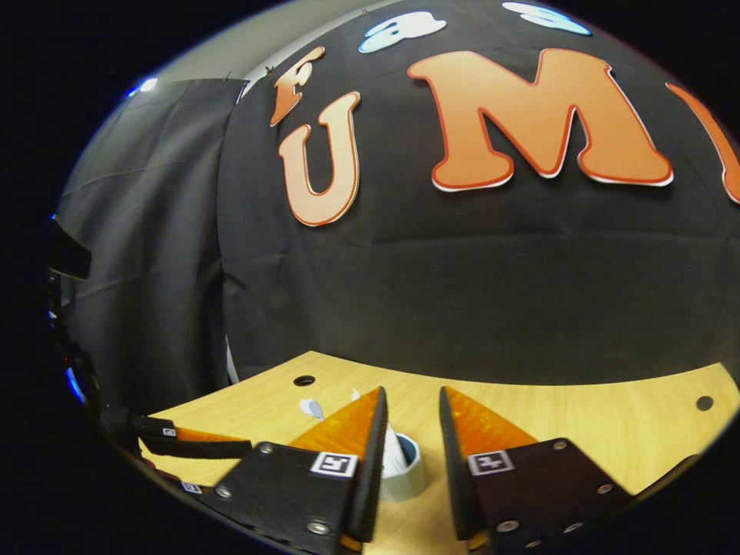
Depth of the point at (260, 229) minus depth of the point at (491, 431)? Use centimetres. Return JSON.
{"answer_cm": 56.6}
More than 20 cm between the camera and the point at (539, 250)? Return JSON.
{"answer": true}
depth of the point at (495, 443)
Use centimetres. Return JSON.
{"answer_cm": 6.8}
i need the depth for the point at (297, 186)
Use centimetres. Return JSON.
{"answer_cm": 52.6}
I'm wondering how far the point at (297, 186) is from the point at (260, 229). Use centimetres. Return JSON.
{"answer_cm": 20.2}
Say the depth of the point at (269, 224). Use centimetres. Return JSON.
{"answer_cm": 63.2}
Depth of the point at (273, 163) from the viewer? Use centimetres. Return JSON.
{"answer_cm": 57.4}
How far off is the point at (539, 250) from the point at (269, 224)? Use centimetres. Return JSON.
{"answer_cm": 63.4}
